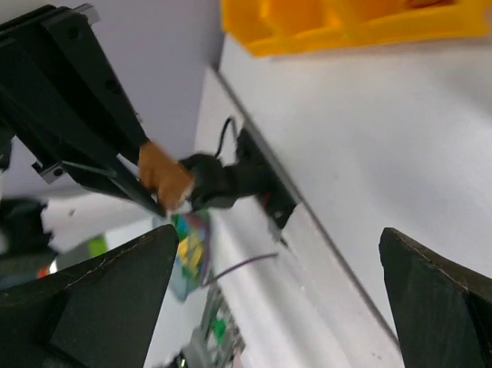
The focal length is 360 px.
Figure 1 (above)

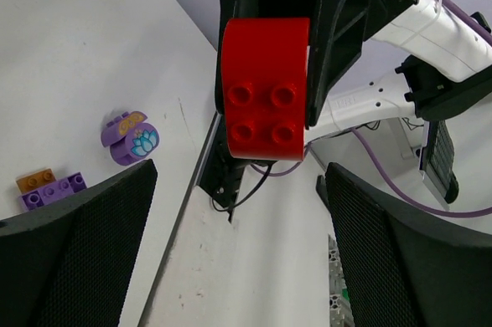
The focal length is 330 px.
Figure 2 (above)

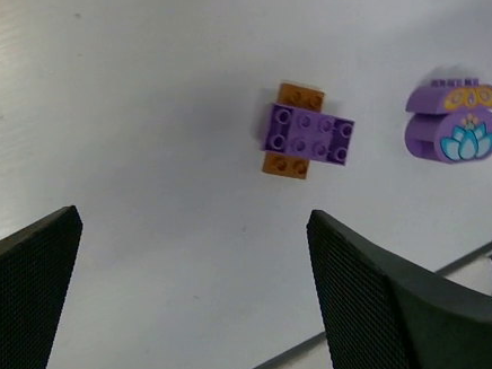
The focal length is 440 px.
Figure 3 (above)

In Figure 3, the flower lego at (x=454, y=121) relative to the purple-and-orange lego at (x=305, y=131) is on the right.
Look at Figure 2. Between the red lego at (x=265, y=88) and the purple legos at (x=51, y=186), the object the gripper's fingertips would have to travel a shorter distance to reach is the red lego.
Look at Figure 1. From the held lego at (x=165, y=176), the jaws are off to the right as seen in the photo.
